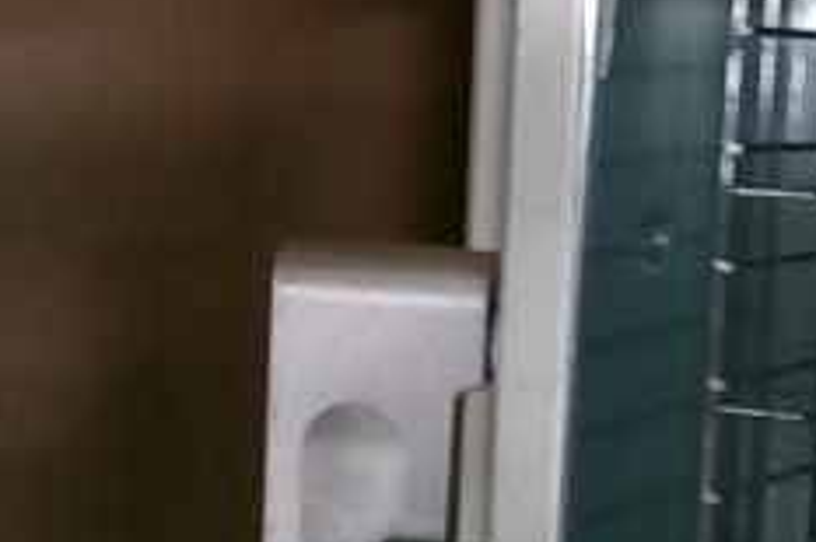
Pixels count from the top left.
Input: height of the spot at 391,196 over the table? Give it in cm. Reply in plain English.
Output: Its height is 0.0 cm.
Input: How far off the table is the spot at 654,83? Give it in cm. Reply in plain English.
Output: Its height is 5.3 cm.
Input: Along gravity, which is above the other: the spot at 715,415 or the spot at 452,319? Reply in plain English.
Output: It's the spot at 452,319.
